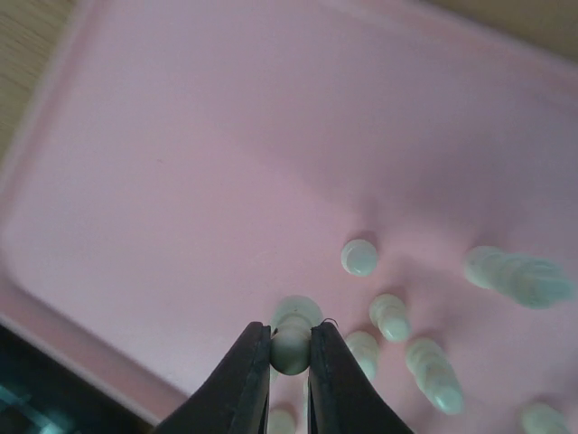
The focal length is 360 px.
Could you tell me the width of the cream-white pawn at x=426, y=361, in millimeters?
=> Approximately 15 millimeters.
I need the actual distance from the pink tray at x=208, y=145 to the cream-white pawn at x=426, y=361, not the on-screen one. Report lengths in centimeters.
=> Approximately 13.6 centimeters.
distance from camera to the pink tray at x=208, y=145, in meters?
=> Approximately 0.174 meters.
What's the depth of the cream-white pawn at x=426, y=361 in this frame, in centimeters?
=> Approximately 13.8 centimeters.
